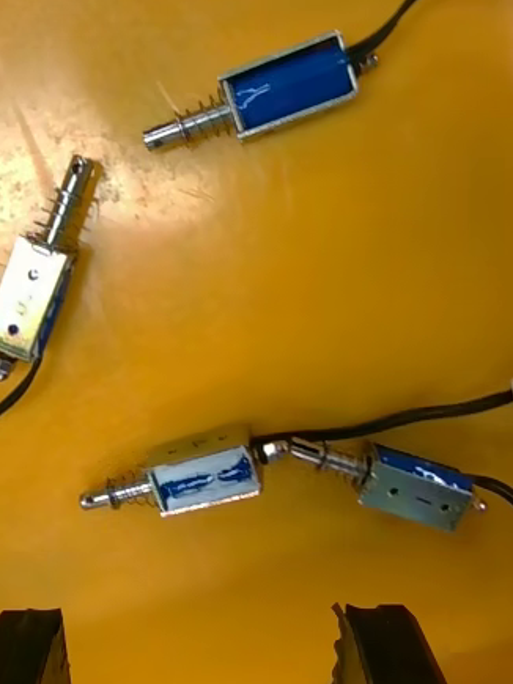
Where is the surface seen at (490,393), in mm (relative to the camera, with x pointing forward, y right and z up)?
(181, 66, -15)

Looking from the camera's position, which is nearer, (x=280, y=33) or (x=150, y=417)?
(x=280, y=33)

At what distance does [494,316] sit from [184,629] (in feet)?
0.439

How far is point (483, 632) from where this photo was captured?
0.202 m

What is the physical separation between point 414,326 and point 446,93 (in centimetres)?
6.1

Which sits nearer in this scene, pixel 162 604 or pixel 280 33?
pixel 280 33

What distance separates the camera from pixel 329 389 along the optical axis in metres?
0.178

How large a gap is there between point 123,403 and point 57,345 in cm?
2.5

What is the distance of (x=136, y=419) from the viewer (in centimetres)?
17.6

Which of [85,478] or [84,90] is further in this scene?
[85,478]

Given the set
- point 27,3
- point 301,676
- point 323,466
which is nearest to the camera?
point 27,3

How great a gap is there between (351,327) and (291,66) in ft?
0.228

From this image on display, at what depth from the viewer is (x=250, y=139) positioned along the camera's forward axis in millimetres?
159

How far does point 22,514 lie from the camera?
0.182m

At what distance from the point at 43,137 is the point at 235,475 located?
102 mm

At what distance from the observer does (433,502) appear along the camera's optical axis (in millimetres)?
174

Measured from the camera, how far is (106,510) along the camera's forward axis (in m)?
0.183

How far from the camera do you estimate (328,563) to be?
192 mm

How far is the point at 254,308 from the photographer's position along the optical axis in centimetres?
17.0

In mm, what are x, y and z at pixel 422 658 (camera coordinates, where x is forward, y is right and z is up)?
(90, 24, -45)

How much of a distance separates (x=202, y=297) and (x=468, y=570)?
0.387 ft

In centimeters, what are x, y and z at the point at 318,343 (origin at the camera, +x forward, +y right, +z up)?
(17.4, 1.7, 0.0)

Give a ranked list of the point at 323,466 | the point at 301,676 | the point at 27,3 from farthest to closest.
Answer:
the point at 301,676 → the point at 323,466 → the point at 27,3
